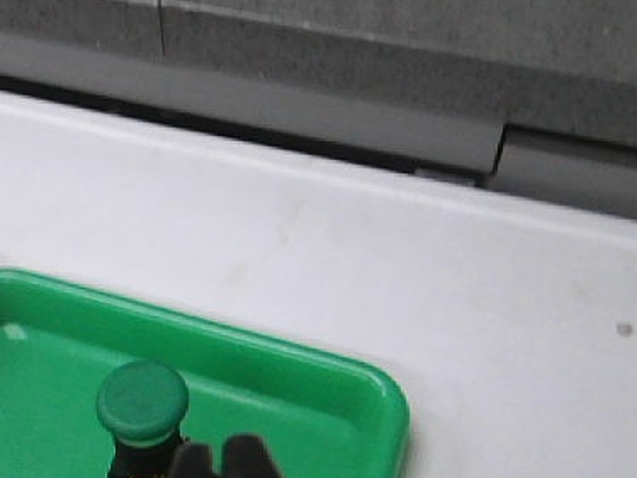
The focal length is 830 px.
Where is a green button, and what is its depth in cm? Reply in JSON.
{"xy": [143, 397], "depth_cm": 34.0}
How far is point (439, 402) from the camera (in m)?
0.431
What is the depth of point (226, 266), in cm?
50.4
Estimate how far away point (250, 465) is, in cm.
10.3
